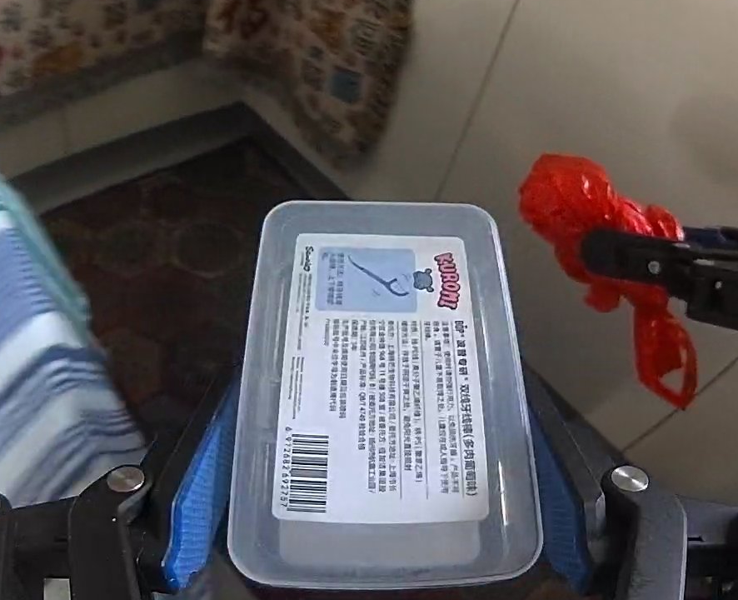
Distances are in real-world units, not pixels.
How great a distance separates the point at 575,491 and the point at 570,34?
457mm

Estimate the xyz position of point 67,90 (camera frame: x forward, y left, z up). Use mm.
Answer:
(553, 404, 267)

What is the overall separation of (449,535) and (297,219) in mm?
85

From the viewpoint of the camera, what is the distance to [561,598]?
1.783 ft

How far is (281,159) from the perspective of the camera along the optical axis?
34.42 inches

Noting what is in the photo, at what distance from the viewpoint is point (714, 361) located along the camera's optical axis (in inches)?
17.86

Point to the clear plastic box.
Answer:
[384, 387]

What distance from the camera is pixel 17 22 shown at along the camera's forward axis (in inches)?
16.93

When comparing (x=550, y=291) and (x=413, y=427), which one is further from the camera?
(x=550, y=291)

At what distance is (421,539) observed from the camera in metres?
0.09

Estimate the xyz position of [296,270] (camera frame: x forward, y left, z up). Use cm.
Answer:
(12.2, 1.8, 0.7)

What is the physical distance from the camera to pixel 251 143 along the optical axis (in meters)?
0.86

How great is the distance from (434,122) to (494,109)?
87mm

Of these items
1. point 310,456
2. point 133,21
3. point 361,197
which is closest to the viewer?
point 310,456

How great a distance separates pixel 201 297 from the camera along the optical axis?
2.321 ft

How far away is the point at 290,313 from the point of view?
0.380 feet

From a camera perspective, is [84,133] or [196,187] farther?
[196,187]

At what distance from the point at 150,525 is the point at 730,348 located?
1.784 ft
